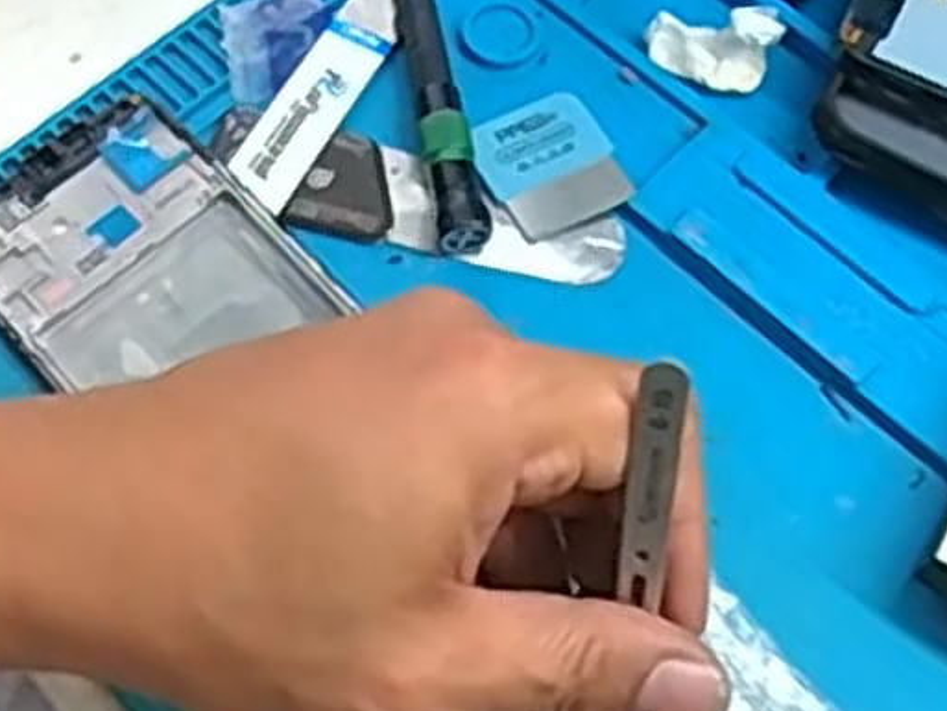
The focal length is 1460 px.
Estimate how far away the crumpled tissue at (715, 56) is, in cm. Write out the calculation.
Endpoints: (644, 38), (786, 29)
True size ≈ 4.2 cm
Size in the image = √((786 − 644)² + (38 − 29)²) = 142 px
Depth = focal length × true size ÷ size in the image = 1460 × 4.2 ÷ 142 = 43.2 cm
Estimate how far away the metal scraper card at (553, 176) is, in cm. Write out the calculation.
Endpoints: (519, 108), (582, 227)
True size ≈ 3.8 cm
Size in the image = √((582 − 519)² + (227 − 108)²) = 135 px
Depth = focal length × true size ÷ size in the image = 1460 × 3.8 ÷ 135 = 41.1 cm
